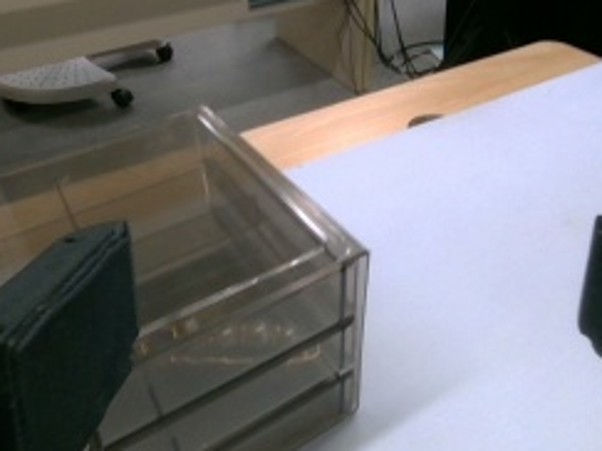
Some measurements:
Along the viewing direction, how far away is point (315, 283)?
18.1 centimeters
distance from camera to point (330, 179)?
38.9 centimeters
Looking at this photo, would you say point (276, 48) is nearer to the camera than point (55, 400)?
no
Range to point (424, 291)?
30.8 centimeters
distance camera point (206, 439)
19.7 centimeters
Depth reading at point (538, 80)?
53.9 centimeters
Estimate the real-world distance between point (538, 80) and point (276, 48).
157.6 centimeters
